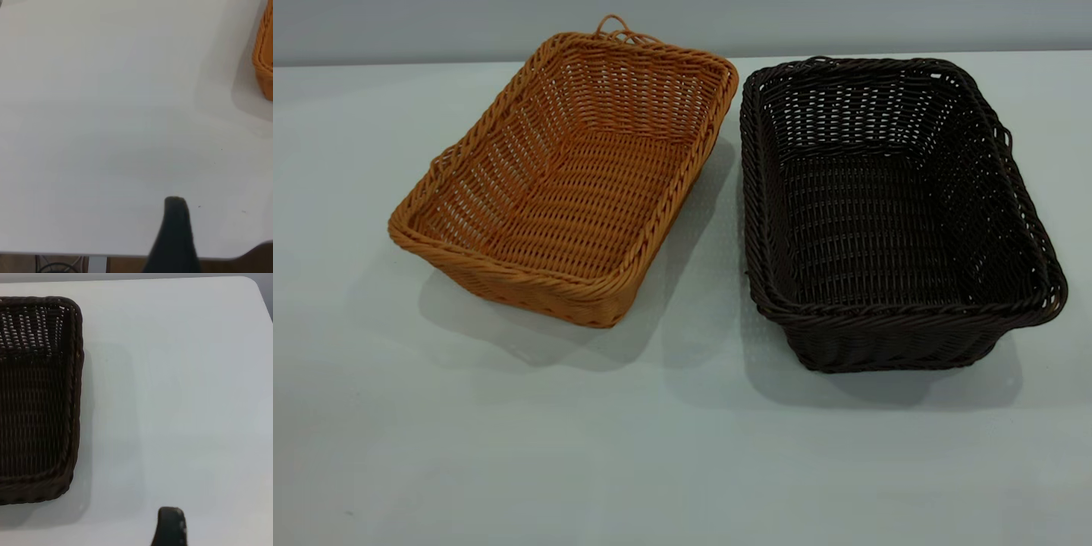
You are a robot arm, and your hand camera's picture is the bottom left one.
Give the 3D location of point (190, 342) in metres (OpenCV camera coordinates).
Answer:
(0.085, -0.107, 0.660)

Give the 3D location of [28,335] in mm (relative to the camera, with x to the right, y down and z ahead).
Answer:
(-159, -109, 612)

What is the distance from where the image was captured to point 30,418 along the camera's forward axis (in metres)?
0.561

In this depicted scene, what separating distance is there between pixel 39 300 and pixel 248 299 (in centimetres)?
36.1

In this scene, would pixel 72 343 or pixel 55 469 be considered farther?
pixel 72 343

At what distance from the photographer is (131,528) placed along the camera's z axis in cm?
48.0

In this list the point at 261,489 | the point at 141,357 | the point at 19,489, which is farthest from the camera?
the point at 141,357

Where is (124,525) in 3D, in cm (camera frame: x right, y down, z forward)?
(-1.4, 13.7, 48.2)

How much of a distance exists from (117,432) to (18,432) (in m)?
0.131

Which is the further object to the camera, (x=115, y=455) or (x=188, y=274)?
(x=188, y=274)

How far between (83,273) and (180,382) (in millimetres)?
300

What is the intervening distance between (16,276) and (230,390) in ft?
1.426

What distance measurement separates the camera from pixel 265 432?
0.564m

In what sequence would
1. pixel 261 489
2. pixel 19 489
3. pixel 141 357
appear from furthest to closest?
pixel 141 357 → pixel 261 489 → pixel 19 489

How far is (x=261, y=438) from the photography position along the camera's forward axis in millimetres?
558

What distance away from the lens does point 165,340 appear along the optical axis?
662mm

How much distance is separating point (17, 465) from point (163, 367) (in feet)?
0.838

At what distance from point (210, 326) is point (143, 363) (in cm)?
13.8

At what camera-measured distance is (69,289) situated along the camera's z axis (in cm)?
72.6

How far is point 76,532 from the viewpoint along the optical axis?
47.5cm

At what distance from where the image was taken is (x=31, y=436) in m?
0.545

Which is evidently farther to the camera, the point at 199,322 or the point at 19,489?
the point at 199,322

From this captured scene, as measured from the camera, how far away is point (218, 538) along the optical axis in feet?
1.564
